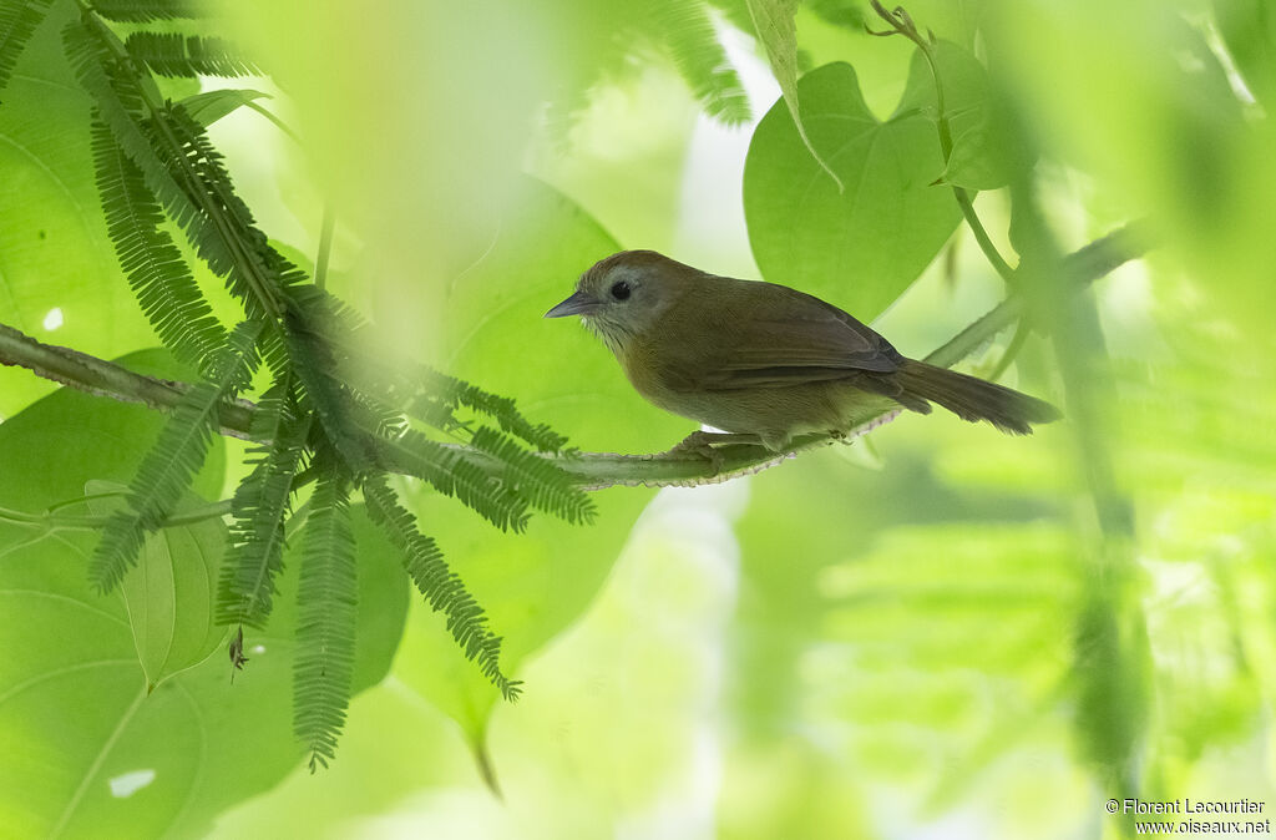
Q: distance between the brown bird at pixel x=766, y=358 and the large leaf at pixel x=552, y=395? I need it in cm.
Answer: 5.9 cm
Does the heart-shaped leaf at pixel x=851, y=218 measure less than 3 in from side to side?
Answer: yes
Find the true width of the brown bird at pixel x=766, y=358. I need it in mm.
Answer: 40 mm
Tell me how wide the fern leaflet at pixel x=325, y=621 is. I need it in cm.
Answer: 1.2 cm
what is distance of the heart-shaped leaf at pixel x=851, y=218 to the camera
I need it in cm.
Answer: 39.5 cm
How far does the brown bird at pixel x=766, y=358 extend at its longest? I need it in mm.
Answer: 134 mm
